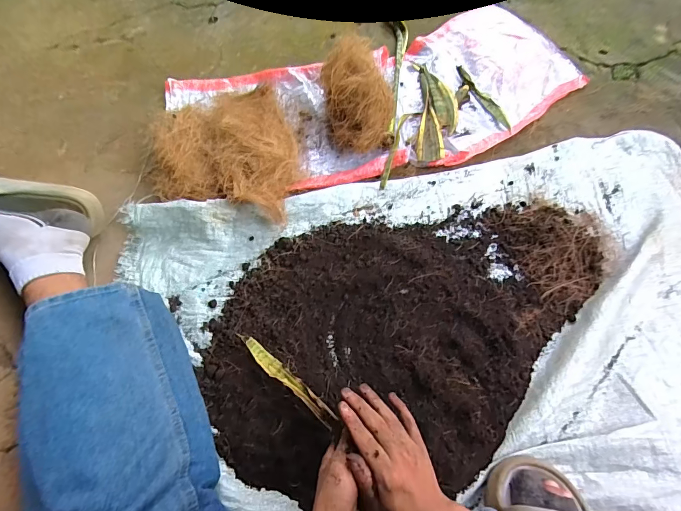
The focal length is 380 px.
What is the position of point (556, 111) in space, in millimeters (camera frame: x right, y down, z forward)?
(422, -282, 737)

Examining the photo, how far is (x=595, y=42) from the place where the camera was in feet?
2.777

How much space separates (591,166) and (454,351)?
428mm

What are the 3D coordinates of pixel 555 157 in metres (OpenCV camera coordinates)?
(0.376, -0.171, 0.660)

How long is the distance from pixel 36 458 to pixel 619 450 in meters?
0.654

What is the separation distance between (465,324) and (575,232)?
0.242 metres

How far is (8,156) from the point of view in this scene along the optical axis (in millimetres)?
719

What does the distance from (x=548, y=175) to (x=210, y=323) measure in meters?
0.603

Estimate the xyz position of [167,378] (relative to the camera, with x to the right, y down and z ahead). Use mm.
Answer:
(-216, 153, 470)

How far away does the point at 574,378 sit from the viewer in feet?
1.572

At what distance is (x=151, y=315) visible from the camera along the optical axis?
0.515 meters

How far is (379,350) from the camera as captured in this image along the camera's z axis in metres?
0.515

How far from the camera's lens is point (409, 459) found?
14.36 inches

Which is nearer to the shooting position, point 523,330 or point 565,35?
point 523,330

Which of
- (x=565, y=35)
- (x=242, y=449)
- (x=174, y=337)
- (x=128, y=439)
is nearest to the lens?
(x=128, y=439)

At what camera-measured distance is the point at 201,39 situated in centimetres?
86.8

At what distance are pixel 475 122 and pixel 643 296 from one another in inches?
15.52

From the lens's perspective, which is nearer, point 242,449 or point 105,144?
point 242,449

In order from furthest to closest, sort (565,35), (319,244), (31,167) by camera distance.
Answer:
(565,35) → (31,167) → (319,244)

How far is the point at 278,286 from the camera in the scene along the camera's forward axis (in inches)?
21.56

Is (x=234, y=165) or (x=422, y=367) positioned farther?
(x=234, y=165)

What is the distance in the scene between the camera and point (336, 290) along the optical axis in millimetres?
544

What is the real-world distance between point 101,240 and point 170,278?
158 millimetres
